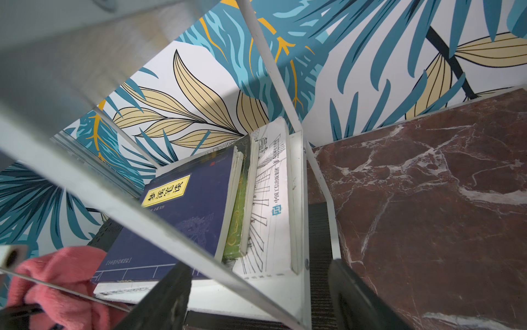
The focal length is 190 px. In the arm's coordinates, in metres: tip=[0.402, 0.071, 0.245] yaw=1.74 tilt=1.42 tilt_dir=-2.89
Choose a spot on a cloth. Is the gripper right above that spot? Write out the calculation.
Cloth: pixel (57, 280)
Spot straight below the gripper: (301, 308)
Gap right in the image ≈ -0.310 m
Gap up in the image ≈ 0.062 m
Image right, in the arm's axes = (cos(yaw), sin(yaw)) = (cos(1.74), sin(1.74)) = (-0.168, 0.986)
Image up, in the arm's axes = (-sin(yaw), cos(yaw)) = (-0.986, -0.168)
Move = gap right * image right + gap up * image up = -0.310 * (-0.168, 0.986) + 0.062 * (-0.986, -0.168) = (-0.009, -0.316) m
New position = tip + move = (0.402, 0.071) + (-0.009, -0.316) = (0.393, -0.245) m
Length of the move = sqrt((-0.009)^2 + (-0.316)^2) = 0.316 m
Lined up (within 0.02 m)? 0.316 >= 0.02, so no
